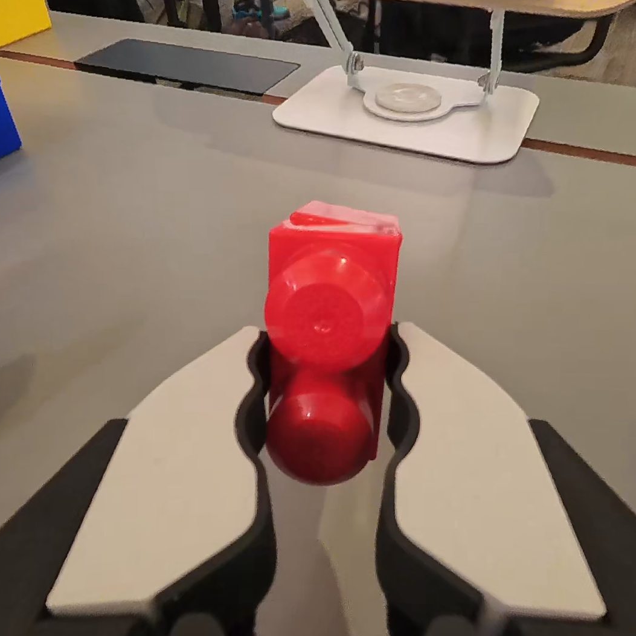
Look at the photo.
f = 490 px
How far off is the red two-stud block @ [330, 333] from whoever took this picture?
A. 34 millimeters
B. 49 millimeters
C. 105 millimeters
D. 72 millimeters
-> C
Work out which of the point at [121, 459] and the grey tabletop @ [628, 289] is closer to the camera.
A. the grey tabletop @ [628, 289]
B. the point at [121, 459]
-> B
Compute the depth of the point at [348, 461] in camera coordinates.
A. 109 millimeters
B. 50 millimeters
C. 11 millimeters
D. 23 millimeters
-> A
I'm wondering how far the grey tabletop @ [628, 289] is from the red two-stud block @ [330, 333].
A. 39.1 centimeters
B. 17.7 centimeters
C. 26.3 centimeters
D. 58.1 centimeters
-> C
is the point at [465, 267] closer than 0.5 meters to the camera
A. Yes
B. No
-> A
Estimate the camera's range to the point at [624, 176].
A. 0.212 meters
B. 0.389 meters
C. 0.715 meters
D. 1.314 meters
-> B
